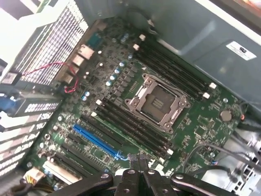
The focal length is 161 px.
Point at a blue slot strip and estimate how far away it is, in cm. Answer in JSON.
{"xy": [97, 142], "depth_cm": 28.2}
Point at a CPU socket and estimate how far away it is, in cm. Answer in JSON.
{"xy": [157, 102], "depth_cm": 29.1}
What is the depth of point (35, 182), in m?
0.265
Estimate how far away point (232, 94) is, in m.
0.294
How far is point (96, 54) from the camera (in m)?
0.292
